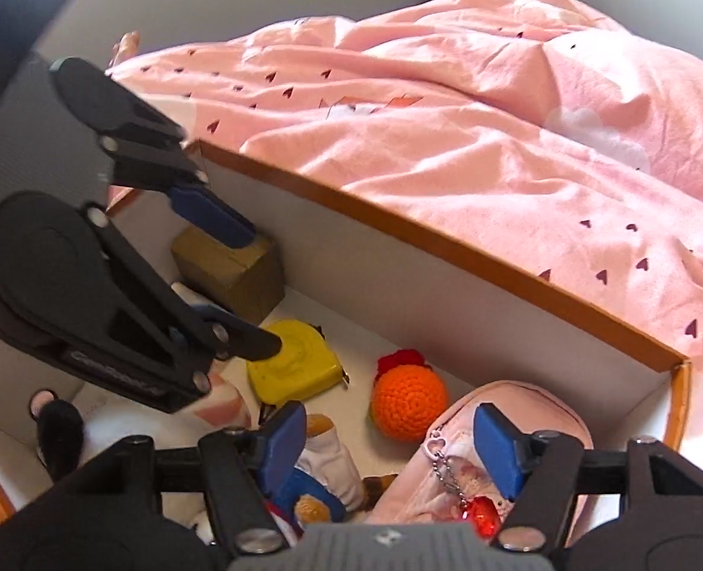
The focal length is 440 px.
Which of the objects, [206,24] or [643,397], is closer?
[643,397]

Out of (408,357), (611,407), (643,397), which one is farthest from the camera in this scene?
(408,357)

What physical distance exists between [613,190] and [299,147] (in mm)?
302

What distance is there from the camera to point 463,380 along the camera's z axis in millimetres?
270

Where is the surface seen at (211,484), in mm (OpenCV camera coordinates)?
(-25, 35, 71)

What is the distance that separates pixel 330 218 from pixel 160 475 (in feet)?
0.57

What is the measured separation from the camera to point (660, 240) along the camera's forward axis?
0.28 meters

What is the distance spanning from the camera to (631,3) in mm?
1233

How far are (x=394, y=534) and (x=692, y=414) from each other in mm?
277

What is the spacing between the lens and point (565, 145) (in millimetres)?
429

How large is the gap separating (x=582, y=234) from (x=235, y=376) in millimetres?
262

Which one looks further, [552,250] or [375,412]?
[552,250]

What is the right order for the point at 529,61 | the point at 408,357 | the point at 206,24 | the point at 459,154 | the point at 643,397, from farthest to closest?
1. the point at 206,24
2. the point at 529,61
3. the point at 459,154
4. the point at 408,357
5. the point at 643,397

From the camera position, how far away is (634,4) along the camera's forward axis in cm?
122.7

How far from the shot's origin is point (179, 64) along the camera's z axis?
1.567 feet

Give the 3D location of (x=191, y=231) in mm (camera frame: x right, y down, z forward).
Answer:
(-105, -36, 280)

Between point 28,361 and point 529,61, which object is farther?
point 529,61

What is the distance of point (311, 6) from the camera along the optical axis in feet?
4.63

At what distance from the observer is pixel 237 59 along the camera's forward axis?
0.51 metres

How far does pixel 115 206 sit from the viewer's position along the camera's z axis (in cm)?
22.6

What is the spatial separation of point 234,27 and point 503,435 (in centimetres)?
154.6

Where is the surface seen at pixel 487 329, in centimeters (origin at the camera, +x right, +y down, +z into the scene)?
(7.0, 2.2, 22.1)

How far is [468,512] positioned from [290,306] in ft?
0.61
